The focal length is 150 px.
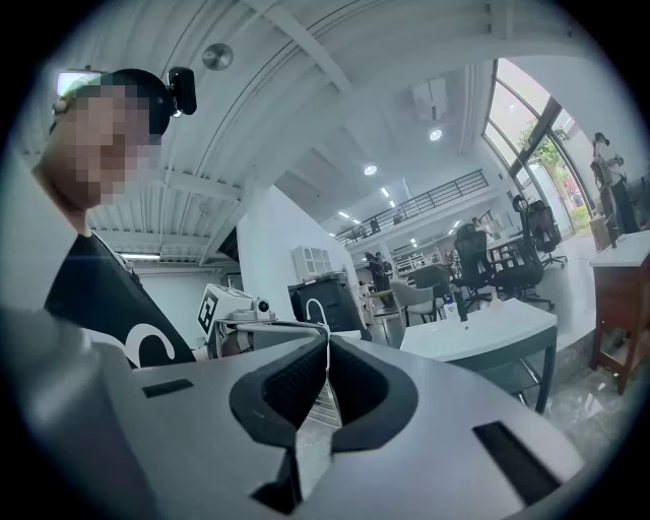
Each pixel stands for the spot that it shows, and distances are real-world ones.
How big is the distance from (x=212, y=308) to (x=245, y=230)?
92.09 inches

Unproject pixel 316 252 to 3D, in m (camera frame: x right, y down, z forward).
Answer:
(-0.253, -0.177, 3.437)

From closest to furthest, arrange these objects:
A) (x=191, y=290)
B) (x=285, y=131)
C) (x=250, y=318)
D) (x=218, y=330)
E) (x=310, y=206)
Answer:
(x=218, y=330)
(x=250, y=318)
(x=285, y=131)
(x=191, y=290)
(x=310, y=206)

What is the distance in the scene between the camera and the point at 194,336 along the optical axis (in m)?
2.789

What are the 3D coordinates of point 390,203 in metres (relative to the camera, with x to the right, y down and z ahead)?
(2.985, -2.690, 6.724)

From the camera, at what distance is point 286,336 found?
0.436 ft

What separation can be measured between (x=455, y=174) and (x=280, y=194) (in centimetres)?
697.0

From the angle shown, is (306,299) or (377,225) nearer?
(306,299)

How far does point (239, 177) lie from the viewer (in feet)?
5.858

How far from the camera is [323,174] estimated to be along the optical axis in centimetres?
607.5

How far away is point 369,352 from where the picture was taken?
75 millimetres

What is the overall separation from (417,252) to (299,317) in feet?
20.822

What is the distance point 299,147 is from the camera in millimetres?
1415

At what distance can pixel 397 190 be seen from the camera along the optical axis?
6419 millimetres

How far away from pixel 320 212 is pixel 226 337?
7845 millimetres

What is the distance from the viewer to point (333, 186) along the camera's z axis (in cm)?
681.3

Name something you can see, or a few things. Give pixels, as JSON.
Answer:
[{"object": "counter", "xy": [486, 329]}]

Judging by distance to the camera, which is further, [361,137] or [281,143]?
[361,137]
